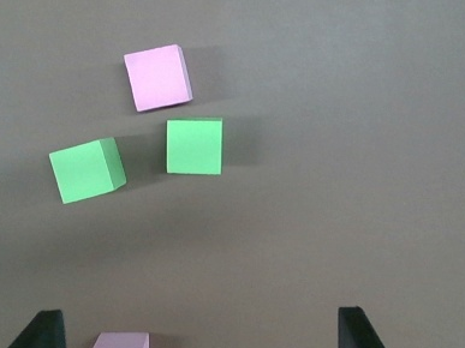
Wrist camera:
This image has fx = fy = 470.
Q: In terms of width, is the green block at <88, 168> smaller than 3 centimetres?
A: No
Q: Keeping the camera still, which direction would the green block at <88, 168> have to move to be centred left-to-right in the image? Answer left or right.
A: Right
